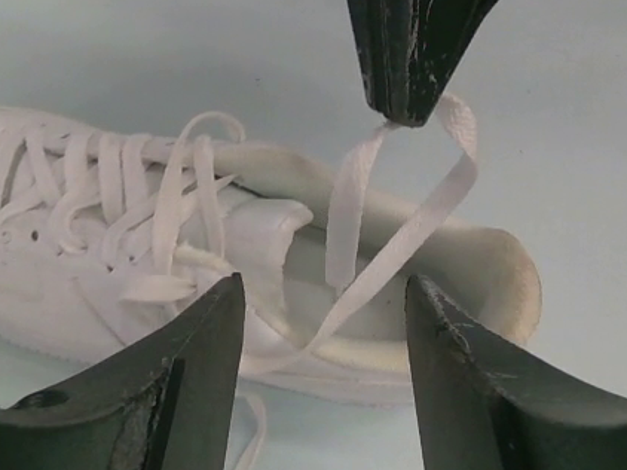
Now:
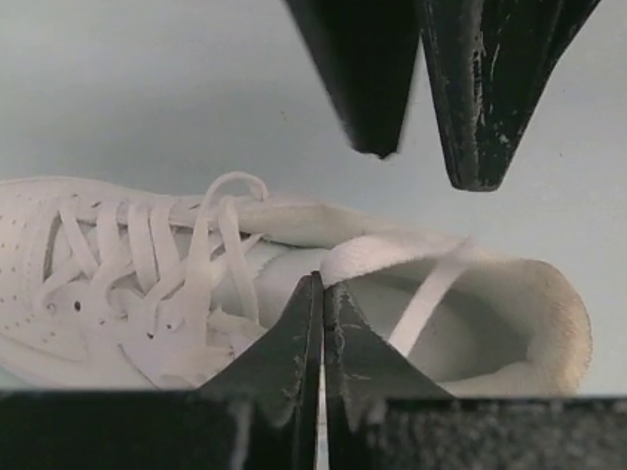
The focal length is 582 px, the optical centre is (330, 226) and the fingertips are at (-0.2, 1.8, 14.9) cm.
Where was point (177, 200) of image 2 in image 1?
[151, 138]
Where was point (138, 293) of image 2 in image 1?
[102, 224]
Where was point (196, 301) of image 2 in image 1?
[163, 234]
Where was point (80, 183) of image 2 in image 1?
[49, 117]
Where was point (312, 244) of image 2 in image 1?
[281, 195]
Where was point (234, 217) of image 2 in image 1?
[209, 155]
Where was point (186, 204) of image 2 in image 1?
[160, 142]
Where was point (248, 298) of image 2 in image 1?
[216, 235]
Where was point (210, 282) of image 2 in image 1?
[179, 217]
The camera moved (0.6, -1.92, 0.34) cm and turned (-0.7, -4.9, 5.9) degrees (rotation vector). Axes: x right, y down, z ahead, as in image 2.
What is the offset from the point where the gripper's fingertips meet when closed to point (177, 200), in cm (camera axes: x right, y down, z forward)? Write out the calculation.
In image 1: (151, 138)
Lens distortion: small
With the camera's turn undone = (151, 138) rotated by (0.7, 4.9, -5.9) degrees = (196, 149)
Parallax in y = 149 - 200 = -51 px
Pixels from centre = 149 - 226 = -77 px
Depth = (focal length * move down - pixels from centre * move ahead) / parallax = (582 * (-1.92) - (-77) * 0.34) / (-51) = (-1117.44 - (-26.18)) / (-51) = -1091.26 / (-51) = 21.4 cm
Right of the camera = (x - centre x) * depth / focal length = (177 - 330) * 21.4 / 582 = -5.6 cm
Down from the camera = (y - centre y) * depth / focal length = (200 - 226) * 21.4 / 582 = -1.0 cm
Offset = (right, down, depth) - fingertips = (-5.6, -1.0, 21.4) - (-0.2, 1.8, 14.9) = (-5.4, -2.8, 6.5) cm
Would the fingertips close on that exact spot? no
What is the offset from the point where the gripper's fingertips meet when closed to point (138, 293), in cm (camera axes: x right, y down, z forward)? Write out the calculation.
In image 1: (102, 224)
Lens distortion: small
With the camera's turn undone = (102, 224) rotated by (0.7, 4.9, -5.9) degrees = (158, 237)
Parallax in y = 237 - 293 = -56 px
Pixels from centre = 237 - 226 = 11 px
Depth = (focal length * move down - pixels from centre * move ahead) / parallax = (582 * (-1.92) - 11 * 0.34) / (-56) = (-1117.44 - 3.74) / (-56) = -1121.18 / (-56) = 20.0 cm
Right of the camera = (x - centre x) * depth / focal length = (138 - 330) * 20.0 / 582 = -6.6 cm
Down from the camera = (y - centre y) * depth / focal length = (293 - 226) * 20.0 / 582 = 2.3 cm
Offset = (right, down, depth) - fingertips = (-6.6, 2.3, 20.0) - (-0.2, 1.8, 14.9) = (-6.4, 0.5, 5.1) cm
Would the fingertips close on that exact spot? no
